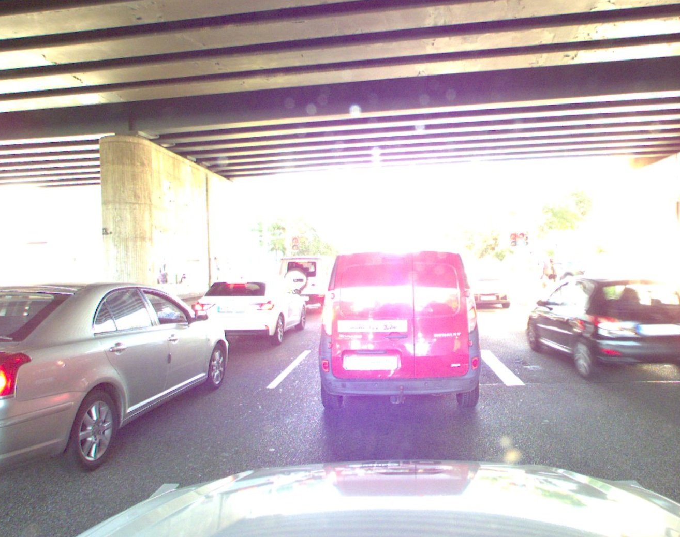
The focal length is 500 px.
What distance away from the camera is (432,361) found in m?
5.09

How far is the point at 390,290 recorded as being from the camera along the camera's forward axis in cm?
517

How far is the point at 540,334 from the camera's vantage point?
8678 mm

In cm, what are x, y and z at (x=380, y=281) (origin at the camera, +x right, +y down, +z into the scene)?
(41, 13, 519)

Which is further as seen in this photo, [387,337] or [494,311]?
[494,311]

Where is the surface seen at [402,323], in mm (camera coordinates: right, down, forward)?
(638, 556, 5146)

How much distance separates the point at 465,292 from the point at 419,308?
0.52m

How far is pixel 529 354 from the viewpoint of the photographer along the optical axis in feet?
28.0

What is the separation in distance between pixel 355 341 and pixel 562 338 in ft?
13.0

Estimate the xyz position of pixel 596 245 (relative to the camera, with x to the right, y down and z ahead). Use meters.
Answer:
(34.11, -3.07, 63.76)

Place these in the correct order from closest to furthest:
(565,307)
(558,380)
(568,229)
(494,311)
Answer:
(558,380) → (565,307) → (494,311) → (568,229)

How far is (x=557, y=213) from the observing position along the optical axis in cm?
6527

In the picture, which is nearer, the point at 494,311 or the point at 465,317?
the point at 465,317

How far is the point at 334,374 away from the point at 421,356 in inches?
36.6

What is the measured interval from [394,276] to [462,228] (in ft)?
216

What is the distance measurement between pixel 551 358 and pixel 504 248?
7150cm

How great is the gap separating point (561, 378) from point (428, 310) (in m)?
2.73

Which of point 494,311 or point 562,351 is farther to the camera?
point 494,311

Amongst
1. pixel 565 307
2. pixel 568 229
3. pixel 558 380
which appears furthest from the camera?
pixel 568 229

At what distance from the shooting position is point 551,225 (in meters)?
65.3

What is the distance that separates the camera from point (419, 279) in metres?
5.16

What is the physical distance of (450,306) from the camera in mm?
5121

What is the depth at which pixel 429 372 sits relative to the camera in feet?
16.7
